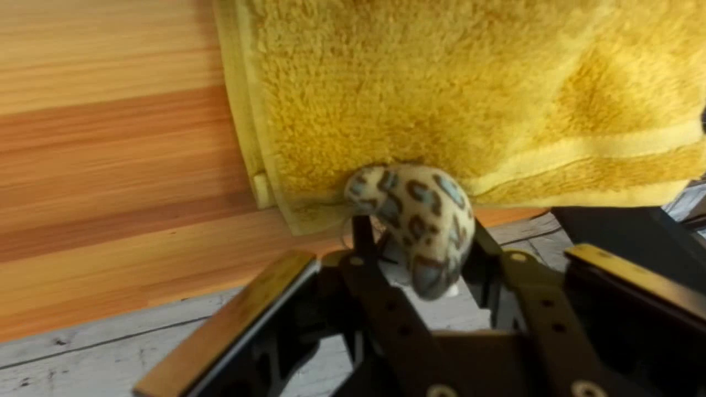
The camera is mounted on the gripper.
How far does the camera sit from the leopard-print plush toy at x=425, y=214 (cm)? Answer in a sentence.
It's roughly 13.1 centimeters from the lens.
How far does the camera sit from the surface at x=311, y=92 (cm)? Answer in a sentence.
It's roughly 12.5 centimeters from the lens.
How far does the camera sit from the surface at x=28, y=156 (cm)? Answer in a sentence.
It's roughly 12.8 centimeters from the lens.
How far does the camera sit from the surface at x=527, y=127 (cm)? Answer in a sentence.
It's roughly 14.1 centimeters from the lens.
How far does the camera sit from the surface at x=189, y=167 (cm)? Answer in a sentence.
It's roughly 14.6 centimeters from the lens.
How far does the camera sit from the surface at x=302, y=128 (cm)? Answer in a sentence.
It's roughly 13.1 centimeters from the lens.
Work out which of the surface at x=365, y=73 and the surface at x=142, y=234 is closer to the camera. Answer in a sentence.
I'd say the surface at x=365, y=73.
